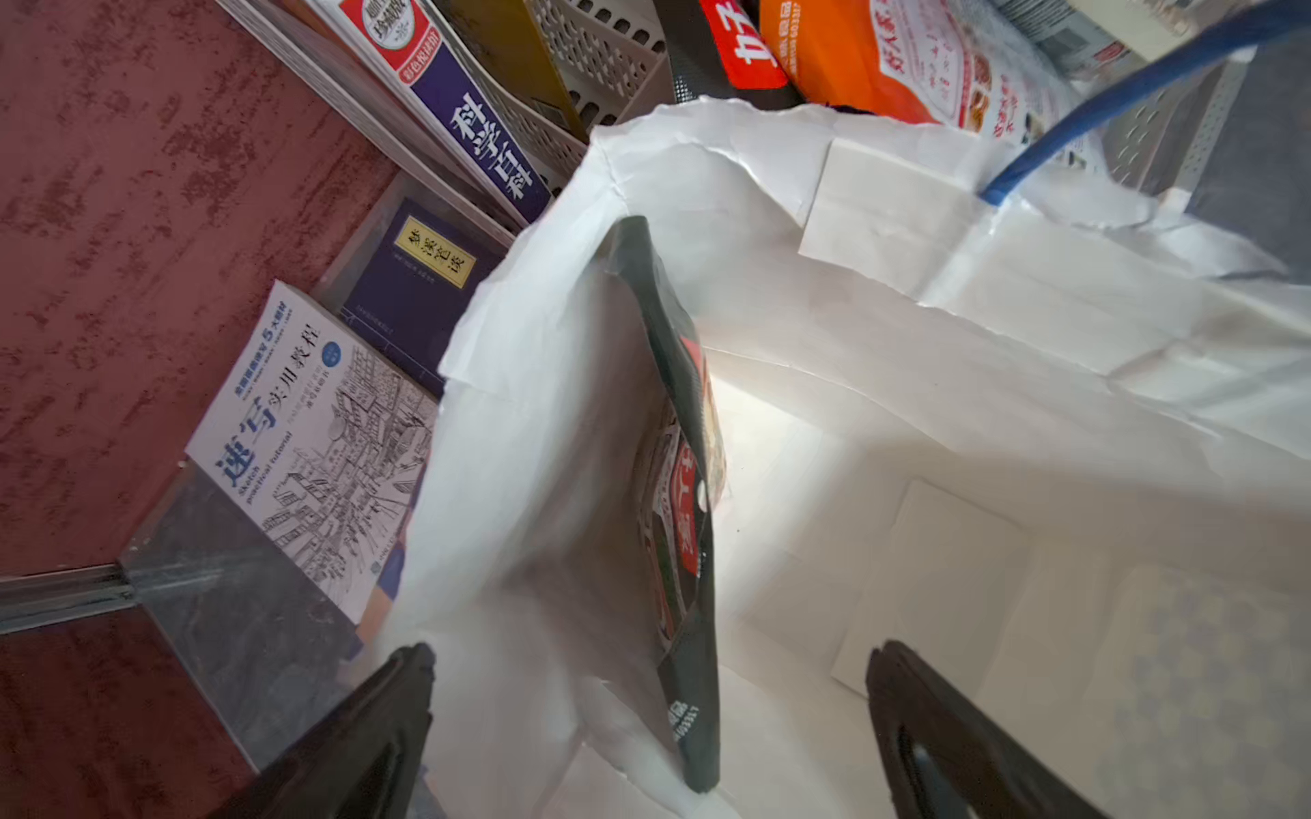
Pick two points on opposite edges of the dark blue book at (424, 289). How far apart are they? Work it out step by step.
True size ≈ 13.1 cm
Opposite edges: (387, 357), (458, 231)
Apparent size = √((458 - 387)² + (357 - 231)²) = 145 px
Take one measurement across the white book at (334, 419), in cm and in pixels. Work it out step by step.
True size ≈ 19.1 cm
Opposite edges: (270, 538), (372, 349)
Apparent size = √((372 - 270)² + (538 - 349)²) = 215 px
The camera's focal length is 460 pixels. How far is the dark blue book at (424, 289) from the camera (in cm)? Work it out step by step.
Distance from the camera = focal length · true size / apparent size = 460 · 13.1 / 145 = 41.6 cm
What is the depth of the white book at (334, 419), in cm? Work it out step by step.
Distance from the camera = focal length · true size / apparent size = 460 · 19.1 / 215 = 40.9 cm
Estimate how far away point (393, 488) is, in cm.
41.0
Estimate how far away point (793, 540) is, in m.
0.353
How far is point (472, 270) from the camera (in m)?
0.425
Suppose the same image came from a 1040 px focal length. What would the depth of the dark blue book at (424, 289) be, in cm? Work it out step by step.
Distance from the camera = focal length · true size / apparent size = 1040 · 13.1 / 145 = 94.0 cm
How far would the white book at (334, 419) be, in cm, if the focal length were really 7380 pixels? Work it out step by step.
Distance from the camera = focal length · true size / apparent size = 7380 · 19.1 / 215 = 655.6 cm
